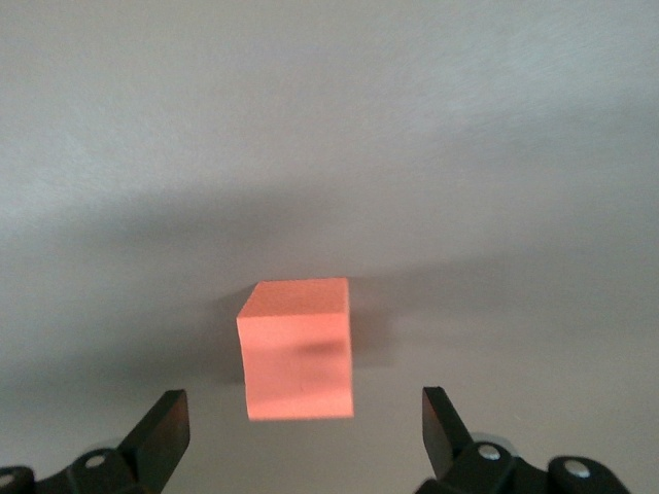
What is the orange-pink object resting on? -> It is resting on a plain, smooth grey surface.
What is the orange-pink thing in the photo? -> It is a plain cube-shaped block.
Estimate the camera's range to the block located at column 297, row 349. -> Around 7.7 in.
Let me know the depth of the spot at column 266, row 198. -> Around 9.7 in.
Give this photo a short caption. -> Coral block in front of black gripper fingers
